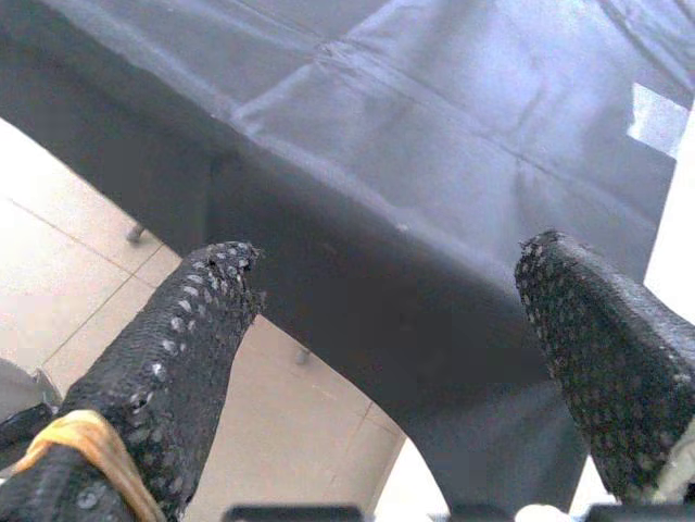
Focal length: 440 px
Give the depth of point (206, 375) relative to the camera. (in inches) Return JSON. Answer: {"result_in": 2.9}
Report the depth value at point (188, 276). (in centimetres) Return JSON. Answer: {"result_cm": 7.9}
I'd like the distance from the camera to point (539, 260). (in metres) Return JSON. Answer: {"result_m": 0.093}
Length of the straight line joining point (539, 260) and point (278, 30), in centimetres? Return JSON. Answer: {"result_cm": 26.6}
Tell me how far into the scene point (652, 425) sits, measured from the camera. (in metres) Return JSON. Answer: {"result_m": 0.061}
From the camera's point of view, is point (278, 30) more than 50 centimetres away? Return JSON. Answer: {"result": false}
